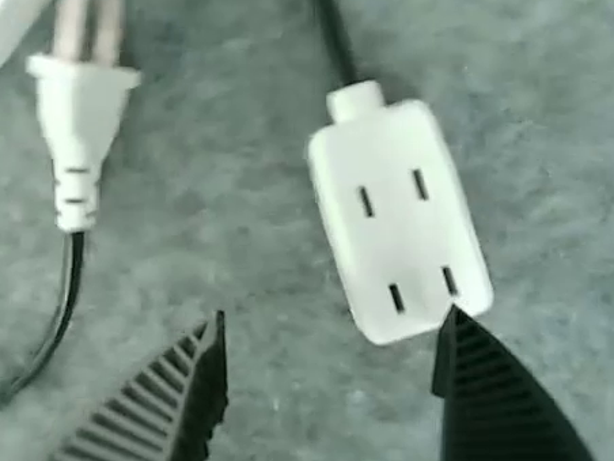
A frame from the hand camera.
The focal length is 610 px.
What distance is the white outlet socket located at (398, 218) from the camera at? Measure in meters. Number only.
0.129
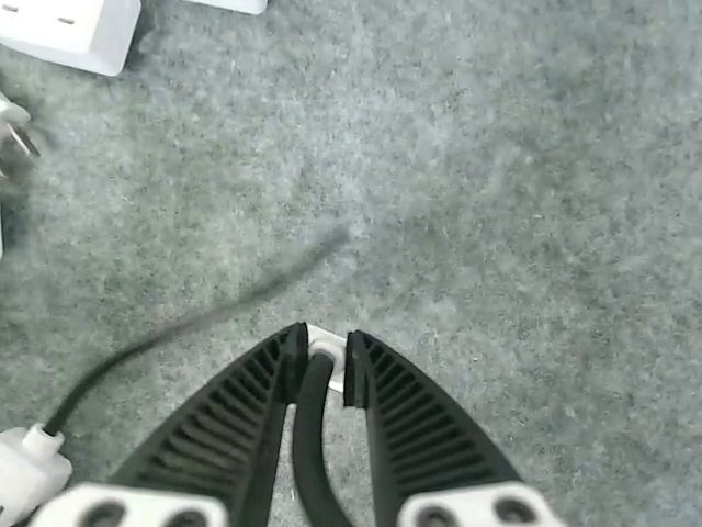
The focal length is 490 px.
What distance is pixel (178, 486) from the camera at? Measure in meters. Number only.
0.078
